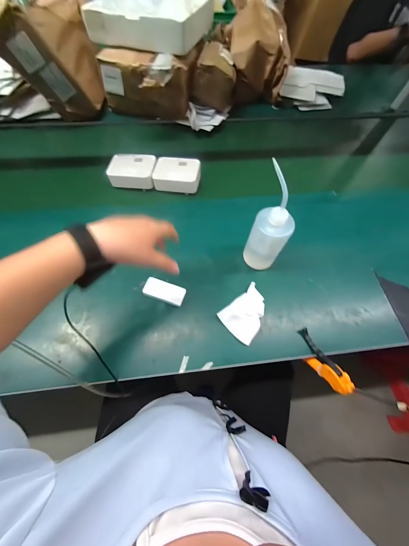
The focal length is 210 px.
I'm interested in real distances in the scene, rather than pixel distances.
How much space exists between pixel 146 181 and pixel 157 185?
33 mm

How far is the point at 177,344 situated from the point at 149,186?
44.8cm

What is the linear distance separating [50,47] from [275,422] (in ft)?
4.047

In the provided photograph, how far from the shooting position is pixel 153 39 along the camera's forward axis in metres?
0.632

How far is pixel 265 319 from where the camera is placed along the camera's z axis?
470 mm

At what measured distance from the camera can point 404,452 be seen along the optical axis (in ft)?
3.102

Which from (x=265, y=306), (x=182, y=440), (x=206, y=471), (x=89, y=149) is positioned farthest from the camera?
(x=89, y=149)

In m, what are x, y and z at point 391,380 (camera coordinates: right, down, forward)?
(0.829, 0.474, 0.937)

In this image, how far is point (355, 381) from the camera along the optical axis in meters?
1.042

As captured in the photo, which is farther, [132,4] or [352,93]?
[352,93]

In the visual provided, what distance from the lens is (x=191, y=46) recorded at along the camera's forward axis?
26.55 inches

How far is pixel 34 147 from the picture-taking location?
0.848 m

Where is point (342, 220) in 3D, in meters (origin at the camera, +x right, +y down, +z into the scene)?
(0.375, -0.142, 0.574)

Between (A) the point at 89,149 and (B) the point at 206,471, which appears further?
(A) the point at 89,149

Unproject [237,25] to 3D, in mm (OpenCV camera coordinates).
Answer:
(114, -858, 734)

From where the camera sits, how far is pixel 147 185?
0.614 meters

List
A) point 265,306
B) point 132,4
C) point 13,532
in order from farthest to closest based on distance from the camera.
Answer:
point 132,4 → point 265,306 → point 13,532

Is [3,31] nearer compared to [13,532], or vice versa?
[13,532]

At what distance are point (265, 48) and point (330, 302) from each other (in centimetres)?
84.7

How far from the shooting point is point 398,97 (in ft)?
2.717

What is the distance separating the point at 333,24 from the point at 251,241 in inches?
63.64

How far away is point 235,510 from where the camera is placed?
0.681 ft

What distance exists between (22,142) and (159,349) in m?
0.988
